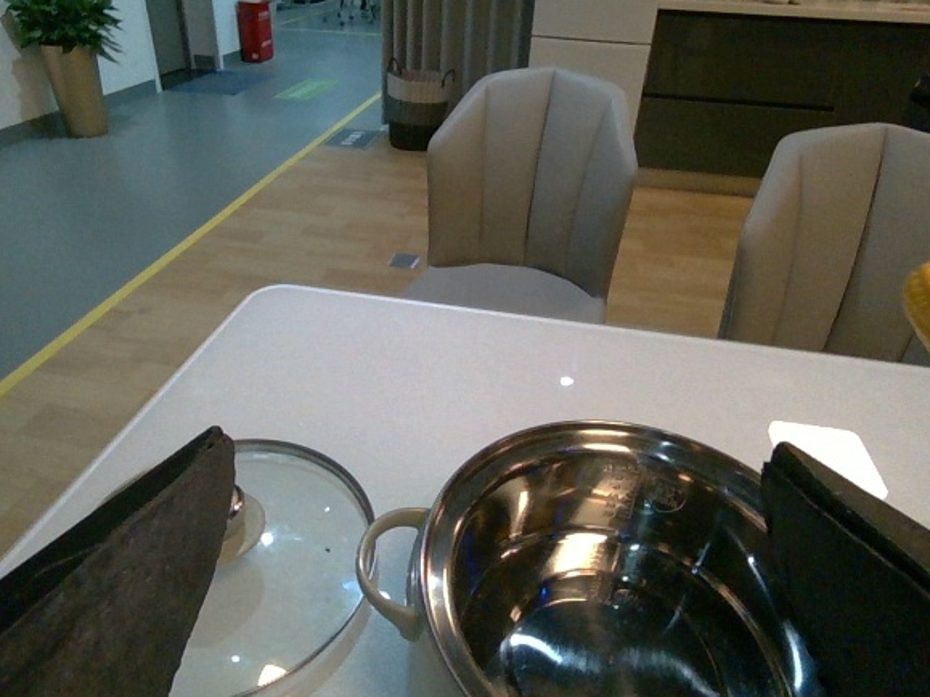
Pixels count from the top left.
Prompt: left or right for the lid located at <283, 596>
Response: left

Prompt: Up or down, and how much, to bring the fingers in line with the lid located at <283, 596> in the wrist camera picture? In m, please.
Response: 0.333 m down

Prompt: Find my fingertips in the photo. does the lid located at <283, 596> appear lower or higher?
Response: lower

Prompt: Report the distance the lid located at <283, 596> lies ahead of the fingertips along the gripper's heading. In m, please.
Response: 0.222 m

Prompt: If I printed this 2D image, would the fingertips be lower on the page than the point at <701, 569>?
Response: no

